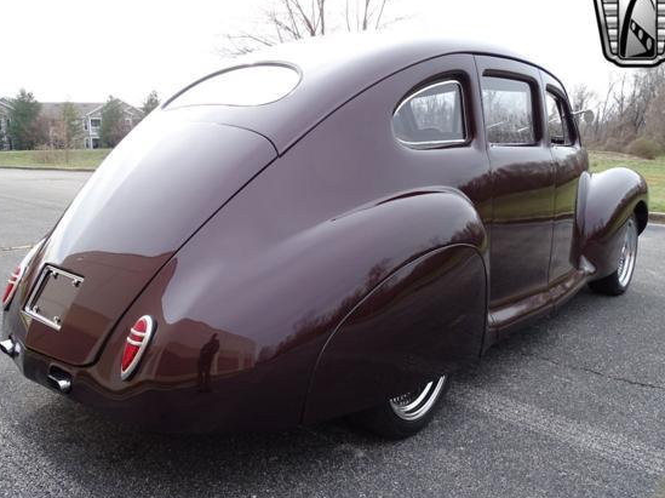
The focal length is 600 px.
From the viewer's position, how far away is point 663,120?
38.9m

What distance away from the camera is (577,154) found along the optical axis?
160 inches

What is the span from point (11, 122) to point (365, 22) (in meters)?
49.5

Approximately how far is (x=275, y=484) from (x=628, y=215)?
3.48 m

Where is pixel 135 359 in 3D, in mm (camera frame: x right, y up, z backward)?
(-642, -358, -1917)

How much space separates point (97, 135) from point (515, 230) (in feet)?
272

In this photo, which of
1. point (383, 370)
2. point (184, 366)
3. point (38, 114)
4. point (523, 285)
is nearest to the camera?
point (184, 366)

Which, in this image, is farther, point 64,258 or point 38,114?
point 38,114

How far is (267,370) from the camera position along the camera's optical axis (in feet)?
6.39

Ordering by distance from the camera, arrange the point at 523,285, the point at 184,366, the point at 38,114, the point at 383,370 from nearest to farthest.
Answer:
the point at 184,366
the point at 383,370
the point at 523,285
the point at 38,114

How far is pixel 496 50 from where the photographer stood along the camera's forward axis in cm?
326

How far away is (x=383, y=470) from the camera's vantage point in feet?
7.72

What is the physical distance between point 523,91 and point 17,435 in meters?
3.22

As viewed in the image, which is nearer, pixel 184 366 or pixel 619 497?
pixel 184 366

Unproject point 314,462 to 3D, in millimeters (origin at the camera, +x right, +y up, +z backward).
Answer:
(-73, -859, -2392)

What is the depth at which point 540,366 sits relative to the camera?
3.43 metres

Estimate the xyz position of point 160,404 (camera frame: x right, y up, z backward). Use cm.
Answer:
(-56, -50, -191)

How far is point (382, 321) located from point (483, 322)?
713 millimetres

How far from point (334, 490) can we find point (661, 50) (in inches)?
406

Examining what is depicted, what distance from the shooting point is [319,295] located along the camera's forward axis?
6.72 ft

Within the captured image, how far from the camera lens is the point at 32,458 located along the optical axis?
93.2 inches

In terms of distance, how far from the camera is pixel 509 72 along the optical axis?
335 centimetres
